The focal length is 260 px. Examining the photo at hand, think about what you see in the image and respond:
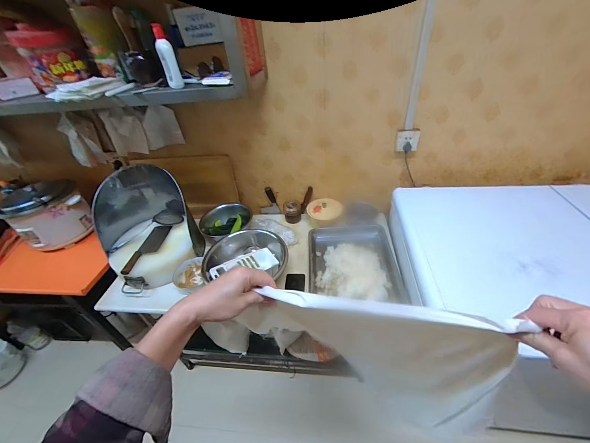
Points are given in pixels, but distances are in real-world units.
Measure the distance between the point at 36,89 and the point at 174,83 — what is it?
1.785ft

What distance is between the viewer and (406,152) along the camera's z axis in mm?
1096

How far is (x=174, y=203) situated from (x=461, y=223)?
1.313 m

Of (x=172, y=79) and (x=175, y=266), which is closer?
(x=172, y=79)

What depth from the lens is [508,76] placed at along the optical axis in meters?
0.909

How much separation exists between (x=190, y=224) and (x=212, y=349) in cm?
77.1

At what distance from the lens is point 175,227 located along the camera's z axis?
1.216 m

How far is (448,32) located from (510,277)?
31.75 inches

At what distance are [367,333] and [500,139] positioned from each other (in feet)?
3.553

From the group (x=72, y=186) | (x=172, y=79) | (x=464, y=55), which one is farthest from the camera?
(x=72, y=186)

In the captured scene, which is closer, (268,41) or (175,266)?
(268,41)

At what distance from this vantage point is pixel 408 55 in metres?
0.868

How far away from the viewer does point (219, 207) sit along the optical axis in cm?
127.3

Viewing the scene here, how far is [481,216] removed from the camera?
103.9 centimetres

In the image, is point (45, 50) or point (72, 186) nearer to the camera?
point (45, 50)

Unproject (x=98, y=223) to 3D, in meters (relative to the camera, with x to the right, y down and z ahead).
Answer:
(-0.822, 0.009, 1.070)

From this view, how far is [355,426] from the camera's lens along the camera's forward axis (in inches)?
49.72

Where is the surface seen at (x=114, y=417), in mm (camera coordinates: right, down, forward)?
(-199, 215, 281)

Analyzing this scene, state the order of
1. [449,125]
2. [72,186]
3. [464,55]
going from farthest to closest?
[72,186] → [449,125] → [464,55]

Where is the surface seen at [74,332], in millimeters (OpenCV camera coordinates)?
(-1499, 753, 1733)

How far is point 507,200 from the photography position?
3.640 ft

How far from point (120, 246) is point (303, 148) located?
3.071 ft

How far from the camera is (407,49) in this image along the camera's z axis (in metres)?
0.856
